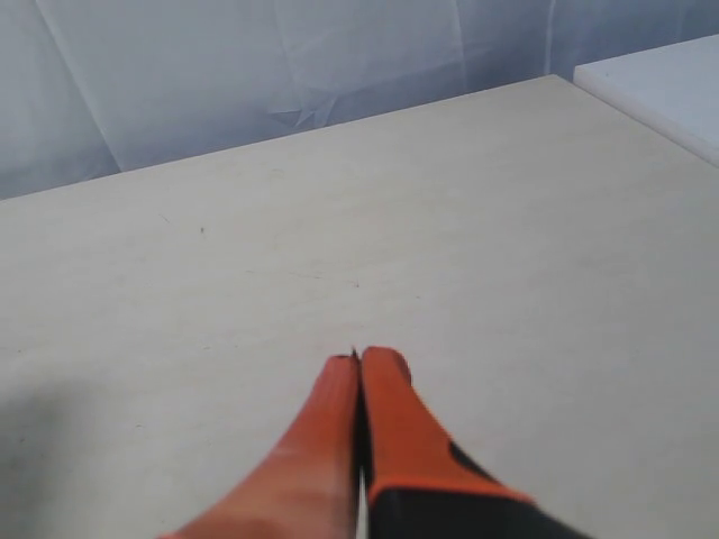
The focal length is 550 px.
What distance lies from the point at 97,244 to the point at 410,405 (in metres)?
0.516

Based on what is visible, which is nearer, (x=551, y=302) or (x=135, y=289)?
(x=551, y=302)

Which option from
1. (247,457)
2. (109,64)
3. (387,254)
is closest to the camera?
(247,457)

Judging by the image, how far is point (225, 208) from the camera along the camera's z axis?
0.556 m

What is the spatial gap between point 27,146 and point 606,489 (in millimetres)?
706

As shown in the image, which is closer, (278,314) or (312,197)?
(278,314)

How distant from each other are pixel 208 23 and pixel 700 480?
24.19 inches

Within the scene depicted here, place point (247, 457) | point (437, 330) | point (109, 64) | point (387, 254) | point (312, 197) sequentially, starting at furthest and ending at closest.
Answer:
point (109, 64) → point (312, 197) → point (387, 254) → point (437, 330) → point (247, 457)

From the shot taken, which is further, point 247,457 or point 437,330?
point 437,330

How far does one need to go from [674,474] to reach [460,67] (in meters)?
0.556

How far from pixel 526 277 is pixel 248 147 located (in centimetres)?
39.1

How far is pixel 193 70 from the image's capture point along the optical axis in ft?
2.162

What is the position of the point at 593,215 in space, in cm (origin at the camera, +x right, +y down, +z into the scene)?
(18.9, -2.5, 44.7)

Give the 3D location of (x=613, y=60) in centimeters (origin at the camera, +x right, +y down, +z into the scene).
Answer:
(30.8, -22.5, 67.3)

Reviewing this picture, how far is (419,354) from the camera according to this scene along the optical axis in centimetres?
35.7

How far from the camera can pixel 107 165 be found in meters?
0.709

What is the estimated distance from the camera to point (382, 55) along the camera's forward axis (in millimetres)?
685

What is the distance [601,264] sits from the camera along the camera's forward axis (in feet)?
1.309

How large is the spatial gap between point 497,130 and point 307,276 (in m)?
0.284

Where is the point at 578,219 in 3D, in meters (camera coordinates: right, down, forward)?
(0.176, -0.022, 0.446)

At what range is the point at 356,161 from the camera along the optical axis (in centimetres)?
59.2

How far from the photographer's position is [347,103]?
0.712 m

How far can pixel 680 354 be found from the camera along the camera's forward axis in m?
0.326
